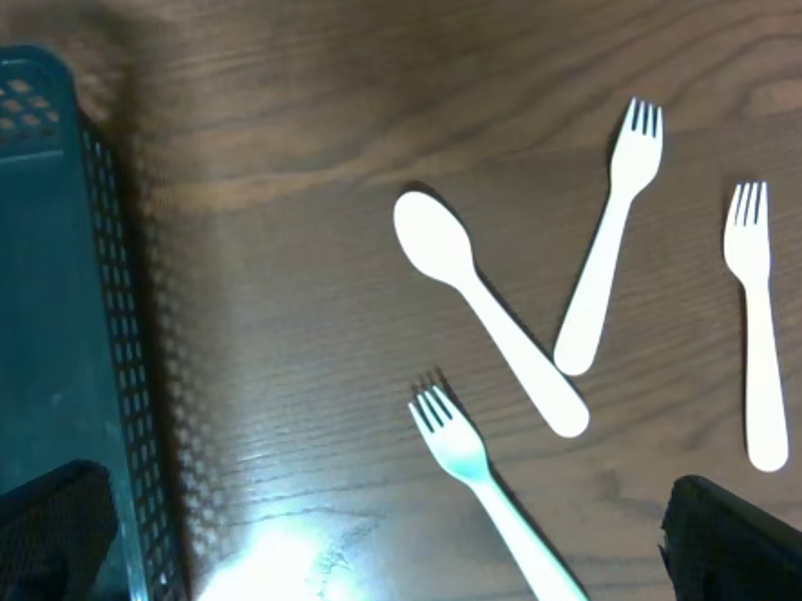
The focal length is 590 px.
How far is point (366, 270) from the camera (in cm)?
32.2
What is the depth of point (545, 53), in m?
0.330
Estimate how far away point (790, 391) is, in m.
0.330
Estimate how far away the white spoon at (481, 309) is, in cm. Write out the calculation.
True size ≈ 15.9 cm
Edges: (403, 196), (570, 437)
Apparent size = √((570 - 403)² + (437 - 196)²) = 293 px
Distance = focal length · true size / apparent size = 590 · 15.9 / 293 = 32.0 cm
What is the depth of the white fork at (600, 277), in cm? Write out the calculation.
True size ≈ 15.7 cm
Edges: (572, 373), (652, 106)
Apparent size = √((652 - 572)² + (373 - 106)²) = 279 px
Distance = focal length · true size / apparent size = 590 · 15.7 / 279 = 33.2 cm
